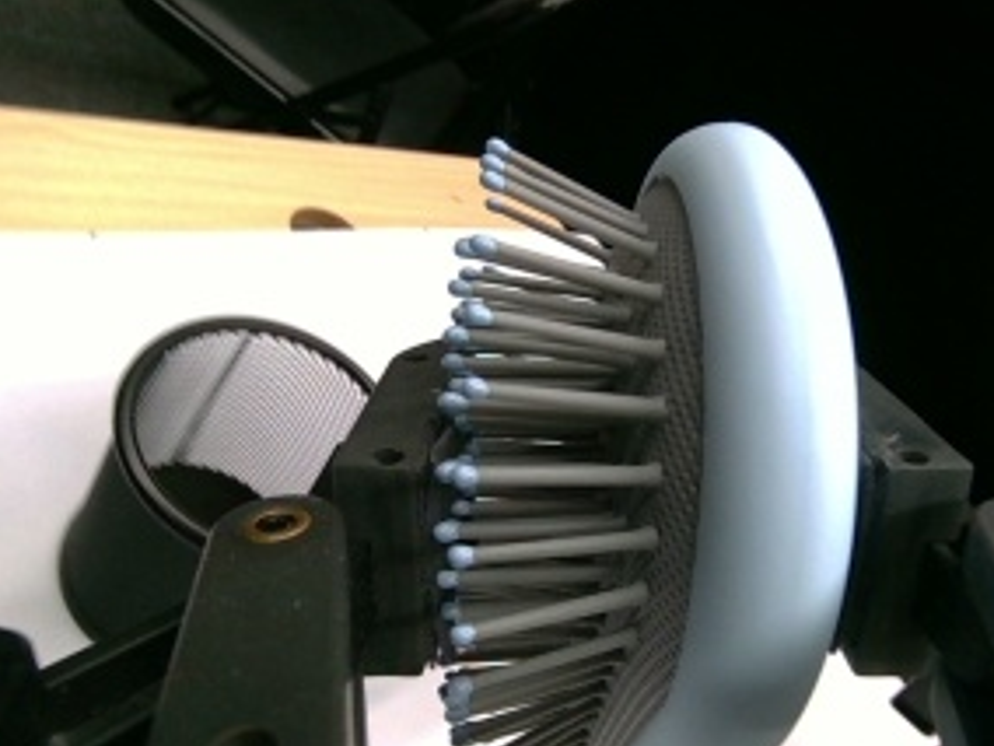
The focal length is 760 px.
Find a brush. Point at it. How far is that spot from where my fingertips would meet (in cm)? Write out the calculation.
Where the fingertips would meet: at (637, 416), depth ≈ 11.2 cm
Brush: at (649, 443), depth ≈ 9.0 cm
Forward = object depth − fingertip depth = 9.0 − 11.2 = -2.2 cm
Right of the fingertips ≈ 0.0 cm
Down from the fingertips ≈ 0.3 cm
Straight-line distance = √(forward² + right² + down²) = √((-2.2)² + 0.0² + 0.3²) = 2.2 cm
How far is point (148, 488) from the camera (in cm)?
20.2
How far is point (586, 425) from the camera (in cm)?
9.3
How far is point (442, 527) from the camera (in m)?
0.082
